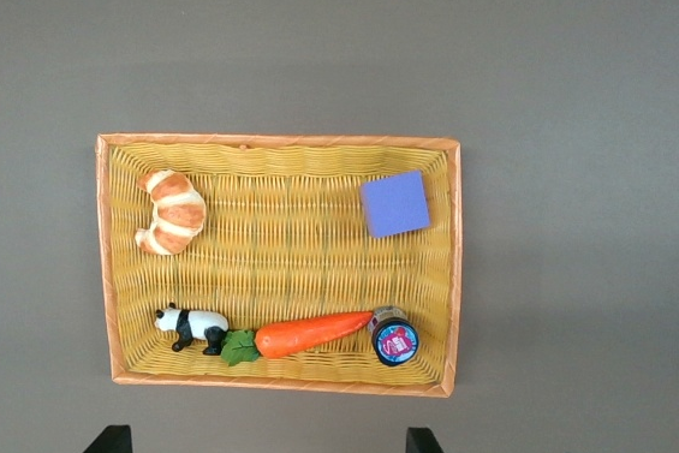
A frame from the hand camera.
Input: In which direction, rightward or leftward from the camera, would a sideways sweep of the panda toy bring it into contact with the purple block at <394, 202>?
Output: Rightward.
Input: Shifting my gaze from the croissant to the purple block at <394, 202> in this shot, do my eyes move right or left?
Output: Right.
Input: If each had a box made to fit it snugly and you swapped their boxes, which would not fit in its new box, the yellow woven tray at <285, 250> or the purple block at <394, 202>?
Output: The yellow woven tray.
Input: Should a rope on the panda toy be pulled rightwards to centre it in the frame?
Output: Yes.
